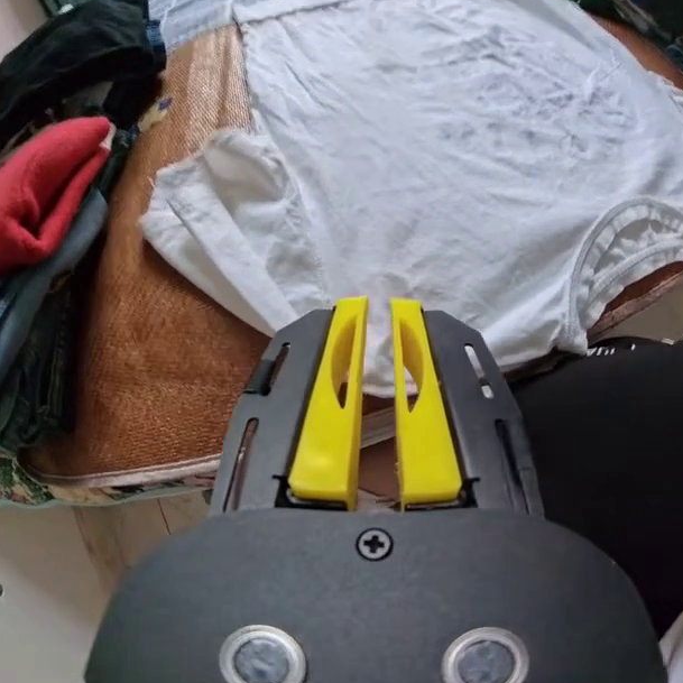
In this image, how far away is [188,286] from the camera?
1.997 ft

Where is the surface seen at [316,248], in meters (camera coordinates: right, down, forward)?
(-0.048, -0.171, 0.572)

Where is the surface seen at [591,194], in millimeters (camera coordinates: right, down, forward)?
(549, -313, 506)

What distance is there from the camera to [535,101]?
0.581 meters

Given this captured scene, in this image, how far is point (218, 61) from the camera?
0.814 meters

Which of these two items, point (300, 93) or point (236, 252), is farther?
point (300, 93)

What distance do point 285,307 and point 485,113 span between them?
2.199 ft

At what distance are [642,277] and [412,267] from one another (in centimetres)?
52.8

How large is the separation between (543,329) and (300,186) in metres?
0.551

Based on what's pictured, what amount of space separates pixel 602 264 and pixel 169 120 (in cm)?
124.3

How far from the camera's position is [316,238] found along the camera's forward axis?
22.61 inches

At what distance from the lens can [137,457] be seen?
572 mm

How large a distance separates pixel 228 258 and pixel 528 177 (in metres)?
0.637

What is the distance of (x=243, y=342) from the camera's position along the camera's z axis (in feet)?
1.893

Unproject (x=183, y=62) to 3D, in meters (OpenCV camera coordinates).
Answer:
(-0.667, -1.049, 0.845)

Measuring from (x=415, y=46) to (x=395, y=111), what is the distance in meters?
0.364

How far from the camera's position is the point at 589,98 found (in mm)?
559

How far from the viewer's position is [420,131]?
60.1 centimetres

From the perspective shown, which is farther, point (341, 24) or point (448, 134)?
point (341, 24)

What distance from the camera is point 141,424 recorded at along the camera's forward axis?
0.580m

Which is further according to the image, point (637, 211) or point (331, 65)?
point (331, 65)
